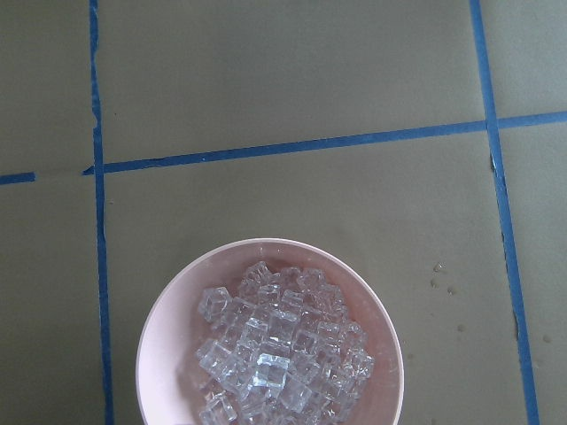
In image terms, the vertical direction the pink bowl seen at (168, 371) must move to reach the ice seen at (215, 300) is up.
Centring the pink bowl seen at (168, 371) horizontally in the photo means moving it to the right.
